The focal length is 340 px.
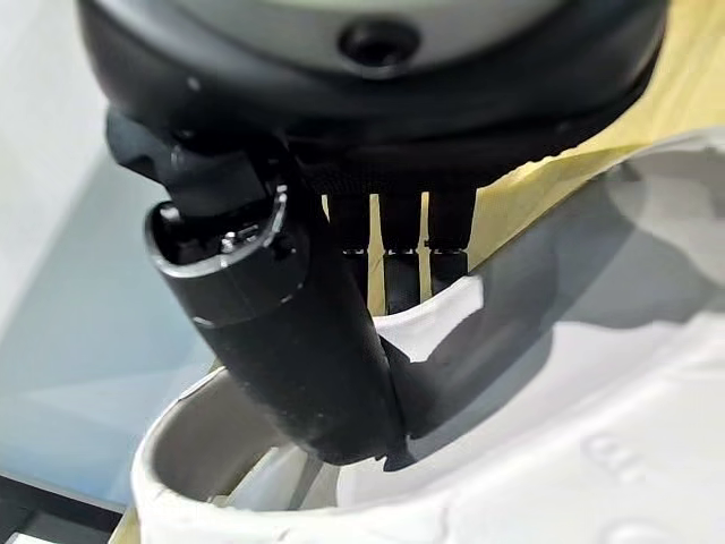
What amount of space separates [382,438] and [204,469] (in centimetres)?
5.7

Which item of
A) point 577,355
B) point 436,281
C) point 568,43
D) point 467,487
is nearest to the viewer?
point 568,43

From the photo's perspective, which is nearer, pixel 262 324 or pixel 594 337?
pixel 262 324

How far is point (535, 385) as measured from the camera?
8.8 cm

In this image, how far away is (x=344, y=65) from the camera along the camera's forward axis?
0.04 metres

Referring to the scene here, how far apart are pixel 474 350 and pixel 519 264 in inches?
1.37

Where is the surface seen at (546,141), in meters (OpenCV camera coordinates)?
(0.031, -0.023, 0.057)

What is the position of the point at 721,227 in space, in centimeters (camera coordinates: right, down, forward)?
(9.4, -1.4, 8.8)

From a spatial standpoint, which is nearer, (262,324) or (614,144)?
(262,324)

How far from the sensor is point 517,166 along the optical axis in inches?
2.54

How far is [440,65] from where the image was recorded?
0.04 metres

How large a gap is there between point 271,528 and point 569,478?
0.184ft

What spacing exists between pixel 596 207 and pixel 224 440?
14.2 cm

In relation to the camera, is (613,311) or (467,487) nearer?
(467,487)

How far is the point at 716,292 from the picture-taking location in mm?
78

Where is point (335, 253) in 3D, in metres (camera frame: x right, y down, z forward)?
(-0.005, -0.005, 0.065)

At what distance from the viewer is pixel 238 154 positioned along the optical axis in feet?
0.17

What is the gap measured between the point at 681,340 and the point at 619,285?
0.081 feet

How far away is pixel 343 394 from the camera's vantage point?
0.07 m

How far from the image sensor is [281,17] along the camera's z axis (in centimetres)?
3.9

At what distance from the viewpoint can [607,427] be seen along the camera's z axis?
67 mm

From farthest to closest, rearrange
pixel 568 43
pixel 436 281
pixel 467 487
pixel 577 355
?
pixel 436 281
pixel 577 355
pixel 467 487
pixel 568 43

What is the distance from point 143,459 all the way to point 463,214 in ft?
0.40
